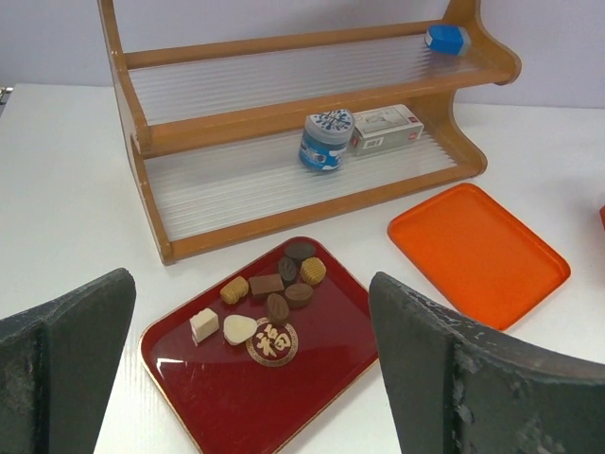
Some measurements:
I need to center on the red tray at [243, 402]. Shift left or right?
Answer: left
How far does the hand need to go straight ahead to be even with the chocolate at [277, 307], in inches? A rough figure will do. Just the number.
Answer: 5
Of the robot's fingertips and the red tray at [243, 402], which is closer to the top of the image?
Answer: The robot's fingertips.
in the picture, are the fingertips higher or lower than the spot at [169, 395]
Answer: Higher.
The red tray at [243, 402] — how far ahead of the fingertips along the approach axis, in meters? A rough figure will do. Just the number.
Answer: 0.04
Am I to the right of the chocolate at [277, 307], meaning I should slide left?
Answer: No.
